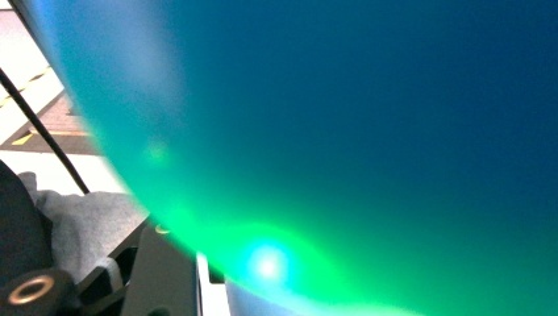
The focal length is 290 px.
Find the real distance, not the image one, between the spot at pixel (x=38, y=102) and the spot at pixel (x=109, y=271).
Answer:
162.0 centimetres
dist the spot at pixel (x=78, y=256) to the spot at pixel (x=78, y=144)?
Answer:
119.5 centimetres
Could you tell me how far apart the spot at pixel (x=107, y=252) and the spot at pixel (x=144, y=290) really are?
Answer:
29.1 centimetres
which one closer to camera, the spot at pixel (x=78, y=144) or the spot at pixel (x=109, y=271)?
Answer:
The spot at pixel (x=109, y=271)
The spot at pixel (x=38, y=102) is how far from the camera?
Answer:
128.6 centimetres
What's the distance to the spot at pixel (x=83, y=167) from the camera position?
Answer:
116.8 centimetres
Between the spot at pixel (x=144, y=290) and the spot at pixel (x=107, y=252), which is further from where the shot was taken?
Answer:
The spot at pixel (x=107, y=252)
